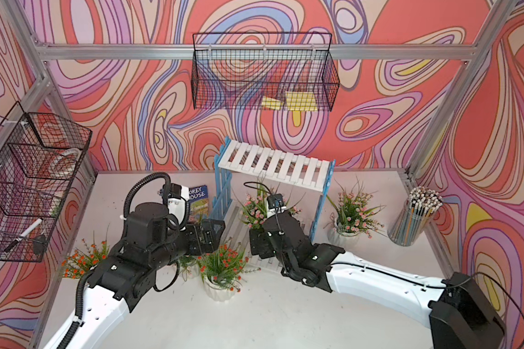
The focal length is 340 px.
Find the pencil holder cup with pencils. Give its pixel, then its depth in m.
(419, 204), 0.903 m
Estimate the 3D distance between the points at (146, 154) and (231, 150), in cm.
44.3
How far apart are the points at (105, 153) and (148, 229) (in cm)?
77.1
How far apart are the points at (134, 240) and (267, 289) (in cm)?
49.5
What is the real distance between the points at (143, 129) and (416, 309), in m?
0.96
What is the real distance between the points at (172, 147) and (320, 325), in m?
0.75
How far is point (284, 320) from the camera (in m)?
0.89
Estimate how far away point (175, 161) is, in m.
1.23
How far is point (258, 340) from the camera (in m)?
0.85
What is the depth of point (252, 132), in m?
1.15
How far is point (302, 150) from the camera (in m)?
1.21
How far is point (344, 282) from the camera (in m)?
0.57
